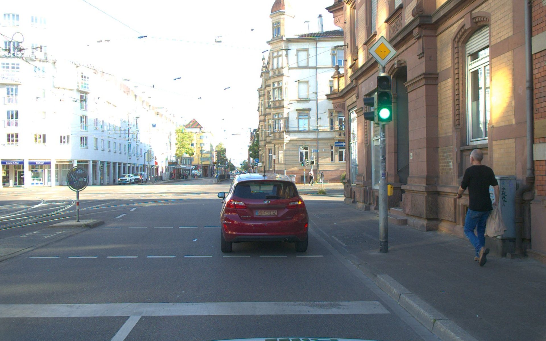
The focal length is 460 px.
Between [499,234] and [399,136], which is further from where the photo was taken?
[399,136]

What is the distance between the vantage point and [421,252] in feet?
27.5

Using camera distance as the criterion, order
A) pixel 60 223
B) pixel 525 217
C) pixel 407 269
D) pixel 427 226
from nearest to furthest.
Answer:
pixel 407 269 < pixel 525 217 < pixel 427 226 < pixel 60 223

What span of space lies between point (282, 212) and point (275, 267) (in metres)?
0.92

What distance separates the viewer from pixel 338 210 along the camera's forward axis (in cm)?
1678

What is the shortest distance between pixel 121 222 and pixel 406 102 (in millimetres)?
9191

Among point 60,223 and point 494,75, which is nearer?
point 494,75

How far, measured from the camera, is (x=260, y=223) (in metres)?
8.11

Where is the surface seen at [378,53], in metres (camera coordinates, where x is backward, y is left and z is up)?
(-8.62, -1.89, 2.05)

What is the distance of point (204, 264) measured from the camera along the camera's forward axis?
25.1ft

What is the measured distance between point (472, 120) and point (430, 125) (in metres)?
1.09

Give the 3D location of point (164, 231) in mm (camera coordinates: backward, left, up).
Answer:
(-11783, 2890, -1565)

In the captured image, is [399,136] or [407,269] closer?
[407,269]

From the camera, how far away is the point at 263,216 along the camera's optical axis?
815 cm

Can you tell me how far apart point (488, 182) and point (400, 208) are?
6.18 m

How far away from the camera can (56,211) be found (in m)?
18.0

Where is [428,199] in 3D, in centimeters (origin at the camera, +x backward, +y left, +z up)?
(-1068, -350, -71)

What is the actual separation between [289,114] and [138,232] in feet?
159

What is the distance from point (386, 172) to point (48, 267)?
9.66 meters

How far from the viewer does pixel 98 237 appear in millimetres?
10755

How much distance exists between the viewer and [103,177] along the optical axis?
71.3 m

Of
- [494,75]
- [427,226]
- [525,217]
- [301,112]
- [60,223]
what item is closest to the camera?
[525,217]

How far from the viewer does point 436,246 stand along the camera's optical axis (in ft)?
29.0
